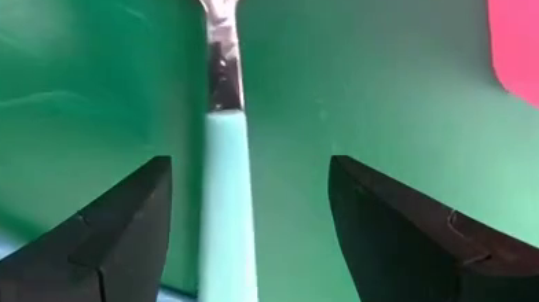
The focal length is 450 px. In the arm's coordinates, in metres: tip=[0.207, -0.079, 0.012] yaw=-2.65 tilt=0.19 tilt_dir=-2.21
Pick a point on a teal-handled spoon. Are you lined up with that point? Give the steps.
Teal-handled spoon: pixel (224, 65)
Spot straight below the gripper: (253, 164)
Offset right in the picture ≈ -0.006 m
Offset up in the picture ≈ 0.026 m
Picture right, in the arm's axes = (cos(yaw), sin(yaw)) = (cos(-2.65), sin(-2.65)) = (-0.882, -0.472)
Picture up, in the arm's axes = (-sin(yaw), cos(yaw)) = (0.472, -0.882)
Move = offset right × picture right + offset up × picture up = -0.006 × (-0.882, -0.472) + 0.026 × (0.472, -0.882) = (0.018, -0.020) m
Goal = tip + move = (0.207, -0.079) + (0.018, -0.020) = (0.225, -0.099) m
Distance to move = √(0.018² + (-0.020)²) = 0.027 m
Lined up (within 0.02 m)? 0.027 ≥ 0.02, so no
